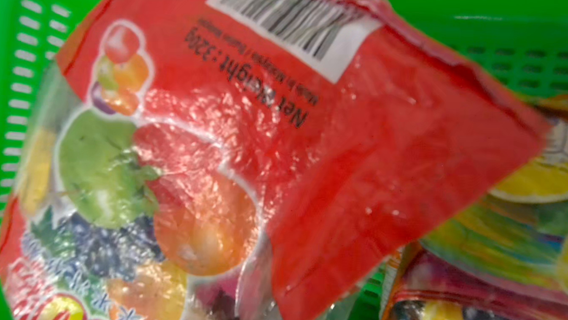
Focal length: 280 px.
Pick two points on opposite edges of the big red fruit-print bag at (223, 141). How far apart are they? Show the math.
Actual size ≈ 15.1 cm
Edge pixels: (9, 305), (392, 12)
Size in the image = √((392 - 9)² + (305 - 12)²) = 482 px
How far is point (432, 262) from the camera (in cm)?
10.4
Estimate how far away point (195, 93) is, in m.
0.081
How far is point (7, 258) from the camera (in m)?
0.103
